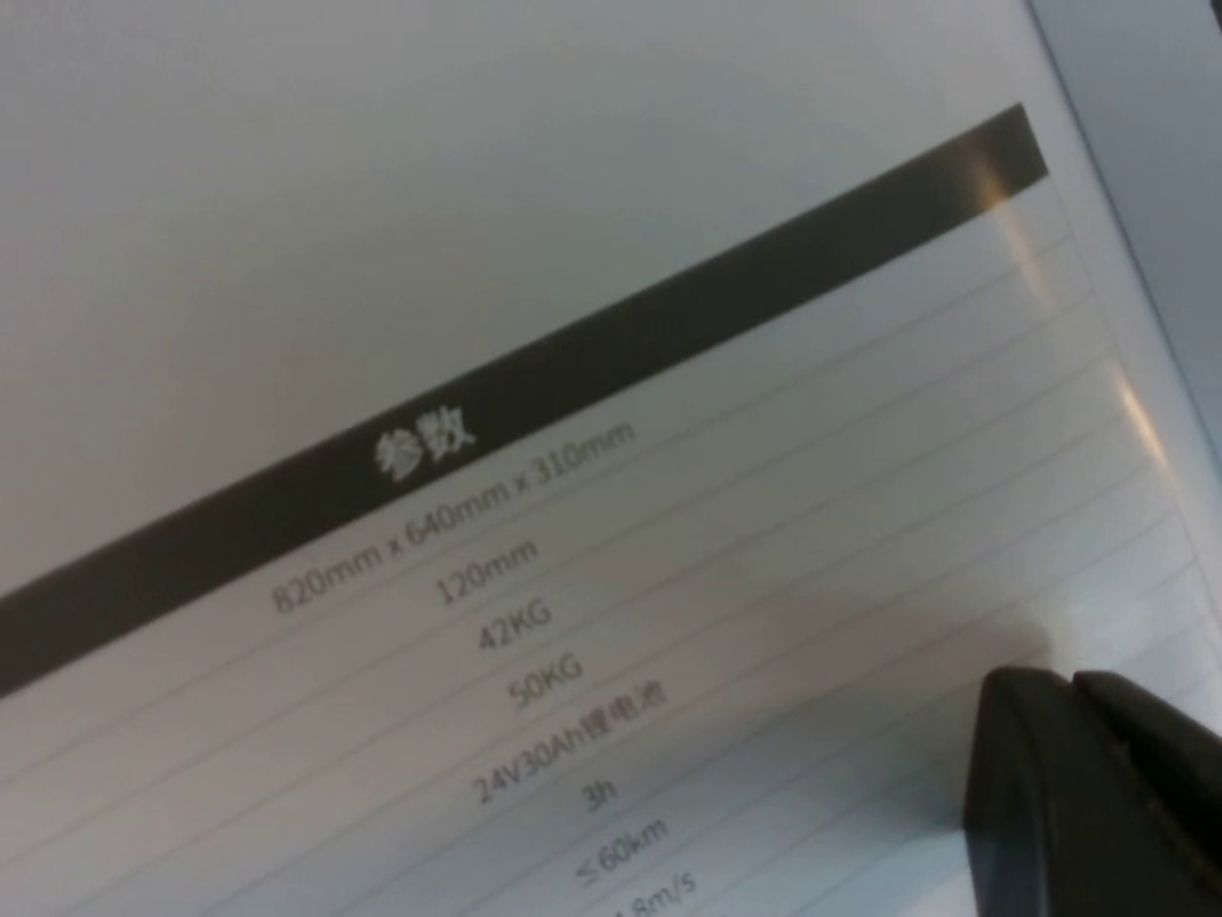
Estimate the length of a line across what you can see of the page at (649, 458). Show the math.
True size ≈ 14.1 cm
Endpoints: (48, 458), (1207, 458)
Size in the image = 1207 - 48 = 1159 px
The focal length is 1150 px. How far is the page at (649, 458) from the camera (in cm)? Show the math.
Distance = focal length × true size / size in the image = 1150 × 14.1 / 1159 = 14.0 cm
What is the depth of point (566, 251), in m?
0.133
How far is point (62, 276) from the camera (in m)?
0.123
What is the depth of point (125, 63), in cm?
12.5
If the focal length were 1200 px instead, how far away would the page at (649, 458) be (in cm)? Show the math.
Distance = focal length × true size / size in the image = 1200 × 14.1 / 1159 = 14.6 cm
